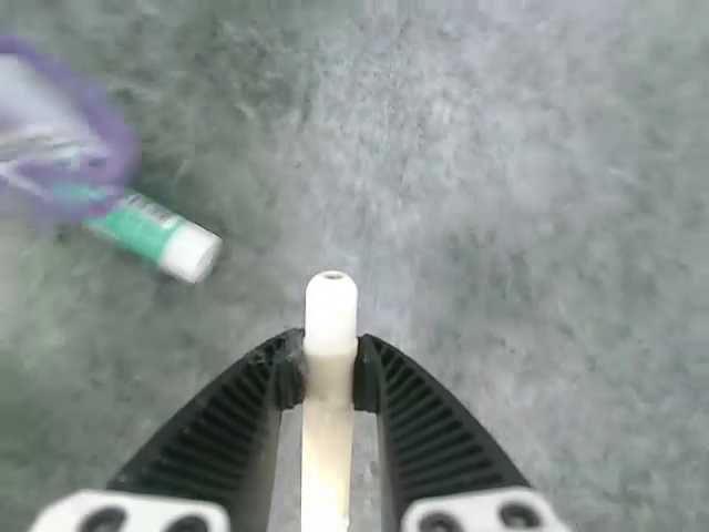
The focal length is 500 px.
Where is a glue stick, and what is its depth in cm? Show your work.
Position in the image: (139, 224)
Endpoints: (142, 256), (167, 209)
Span in pixels = sqrt((167 - 142)^2 + (256 - 209)^2) = 53 px
True span: about 2.0 cm
Distance = focal length * true span / span in pixels = 500 * 2.0 / 53 = 18.9 cm
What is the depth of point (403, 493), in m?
0.08
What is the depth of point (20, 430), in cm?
20.8
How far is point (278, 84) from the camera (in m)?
0.20
